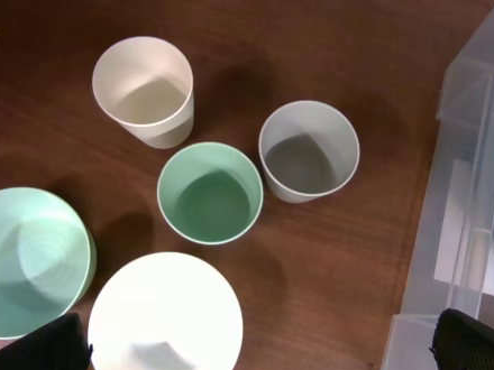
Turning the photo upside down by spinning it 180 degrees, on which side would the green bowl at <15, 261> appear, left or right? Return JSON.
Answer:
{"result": "right"}
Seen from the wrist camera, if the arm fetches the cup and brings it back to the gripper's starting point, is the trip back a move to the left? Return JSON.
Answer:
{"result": "no"}
